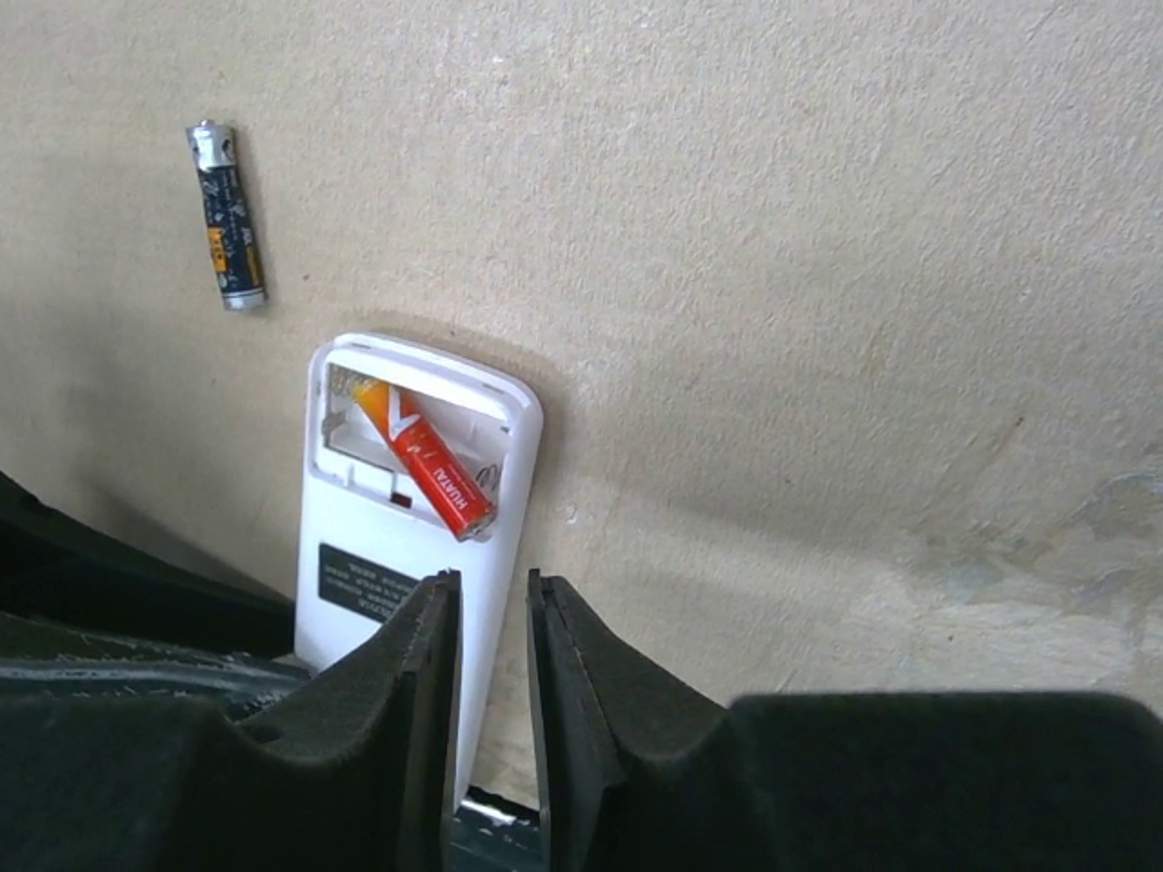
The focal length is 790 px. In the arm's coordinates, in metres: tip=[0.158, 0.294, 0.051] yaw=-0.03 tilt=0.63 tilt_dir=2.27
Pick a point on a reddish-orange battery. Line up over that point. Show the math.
Reddish-orange battery: pixel (466, 509)
Where the gripper would land: (571, 506)
Gap right in the picture ≈ -0.017 m
Gap up in the picture ≈ 0.004 m
Picture right, in the arm's axes = (cos(yaw), sin(yaw)) = (cos(-0.03), sin(-0.03)) = (1.000, -0.030)
Picture up, in the arm's axes = (-sin(yaw), cos(yaw)) = (0.030, 1.000)
Move = gap right × picture right + gap up × picture up = -0.017 × (1.000, -0.030) + 0.004 × (0.030, 1.000) = (-0.017, 0.005) m
Target = tip + move = (0.158, 0.294) + (-0.017, 0.005) = (0.141, 0.299) m
Length of the move = √((-0.017)² + 0.005²) = 0.018 m
Already lined up (within 0.02 m)? 0.018 < 0.02, so yes
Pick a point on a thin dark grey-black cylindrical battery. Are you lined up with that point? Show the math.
Thin dark grey-black cylindrical battery: pixel (231, 227)
Where the gripper would land: (571, 506)
Gap right in the picture ≈ -0.082 m
Gap up in the picture ≈ 0.061 m
Picture right, in the arm's axes = (cos(yaw), sin(yaw)) = (cos(-0.03), sin(-0.03)) = (1.000, -0.030)
Picture up, in the arm's axes = (-sin(yaw), cos(yaw)) = (0.030, 1.000)
Move = gap right × picture right + gap up × picture up = -0.082 × (1.000, -0.030) + 0.061 × (0.030, 1.000) = (-0.080, 0.063) m
Target = tip + move = (0.158, 0.294) + (-0.080, 0.063) = (0.078, 0.357) m
Length of the move = √((-0.080)² + 0.063²) = 0.102 m
Lined up (within 0.02 m)? 0.102 ≥ 0.02, so no
